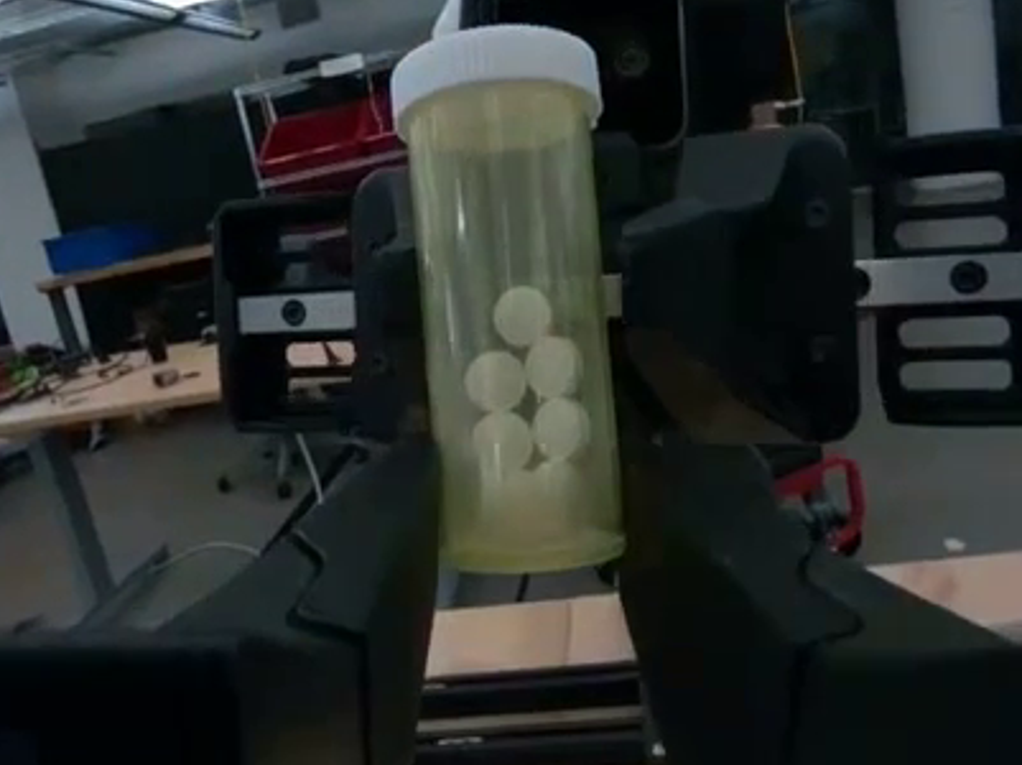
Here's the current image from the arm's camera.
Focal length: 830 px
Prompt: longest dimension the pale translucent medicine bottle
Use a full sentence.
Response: At its longest, the pale translucent medicine bottle measures roughly 65 mm.

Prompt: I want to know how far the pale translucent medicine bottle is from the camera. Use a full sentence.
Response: The scene depth at the pale translucent medicine bottle is 100 mm.

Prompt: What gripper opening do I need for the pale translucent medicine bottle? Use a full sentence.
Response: To fit around the pale translucent medicine bottle, the fingers should spread 22 mm.

